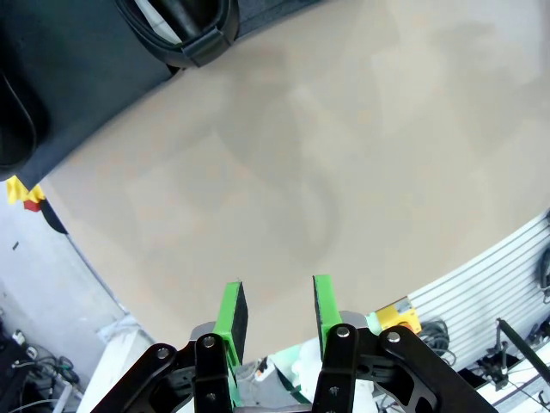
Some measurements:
Q: Which one is closer up, the spot at <342, 273> or the spot at <129, 315>?
A: The spot at <342, 273>
Q: Depth to the spot at <283, 90>, please.
A: 30.7 centimetres
Q: Quick one: depth of the spot at <459, 162>?
A: 34.3 centimetres
Q: Could you tell me how far apart the spot at <342, 273> and the spot at <211, 219> really are?
A: 18.0 centimetres
